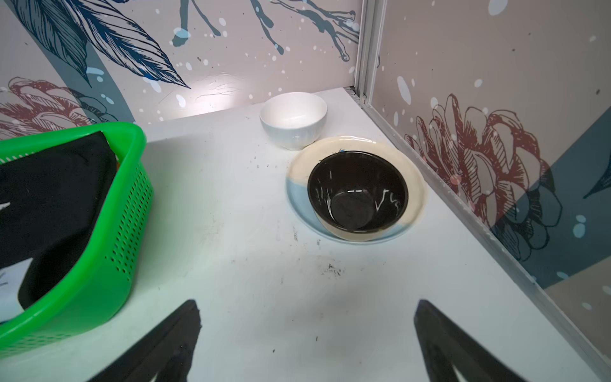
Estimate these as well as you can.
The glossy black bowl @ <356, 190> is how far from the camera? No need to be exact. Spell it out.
Twenty-nine centimetres.

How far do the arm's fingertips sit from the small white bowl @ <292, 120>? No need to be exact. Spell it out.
Thirty-nine centimetres.

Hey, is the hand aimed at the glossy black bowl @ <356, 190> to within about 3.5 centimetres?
No.

